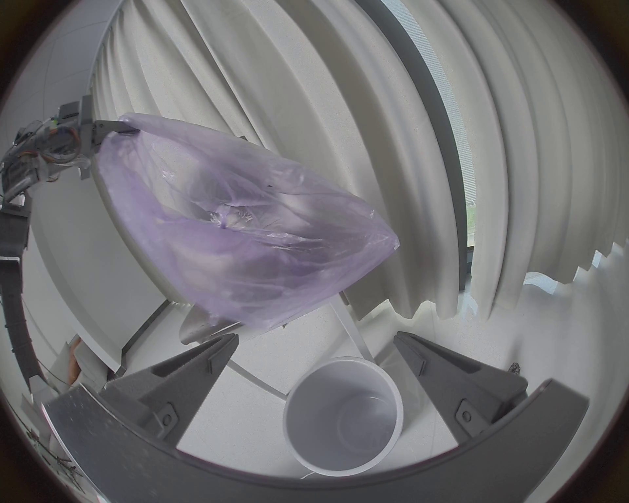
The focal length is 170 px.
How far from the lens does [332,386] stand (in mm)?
346

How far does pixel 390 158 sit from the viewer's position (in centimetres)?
32.4

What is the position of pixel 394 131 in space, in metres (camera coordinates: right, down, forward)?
(0.166, -0.250, 0.287)

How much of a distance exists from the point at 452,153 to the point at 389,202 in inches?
8.96

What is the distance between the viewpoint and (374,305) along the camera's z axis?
0.617 m

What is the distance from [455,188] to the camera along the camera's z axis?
35.8cm

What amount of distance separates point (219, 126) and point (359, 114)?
52.7 centimetres

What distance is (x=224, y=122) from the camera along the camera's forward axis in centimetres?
48.5

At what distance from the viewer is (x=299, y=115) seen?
1.127 ft

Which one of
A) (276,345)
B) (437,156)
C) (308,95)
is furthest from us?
(276,345)

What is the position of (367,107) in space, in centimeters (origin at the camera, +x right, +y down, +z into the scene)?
(10.7, -29.0, 26.9)

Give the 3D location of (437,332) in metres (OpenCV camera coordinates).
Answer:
(0.407, 0.267, 0.455)

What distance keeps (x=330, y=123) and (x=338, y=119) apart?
4.3 cm

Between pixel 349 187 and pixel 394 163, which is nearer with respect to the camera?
pixel 394 163

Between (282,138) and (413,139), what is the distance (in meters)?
0.285

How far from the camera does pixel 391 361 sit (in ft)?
1.501

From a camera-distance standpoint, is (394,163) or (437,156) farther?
(394,163)

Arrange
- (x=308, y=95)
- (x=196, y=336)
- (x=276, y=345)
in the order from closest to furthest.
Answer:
(x=196, y=336)
(x=308, y=95)
(x=276, y=345)

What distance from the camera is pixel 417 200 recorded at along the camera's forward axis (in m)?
0.350

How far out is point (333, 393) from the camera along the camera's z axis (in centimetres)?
35.5

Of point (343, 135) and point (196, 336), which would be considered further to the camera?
point (343, 135)

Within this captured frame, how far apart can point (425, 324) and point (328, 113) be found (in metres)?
0.690

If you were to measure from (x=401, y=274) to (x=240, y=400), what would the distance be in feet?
2.572
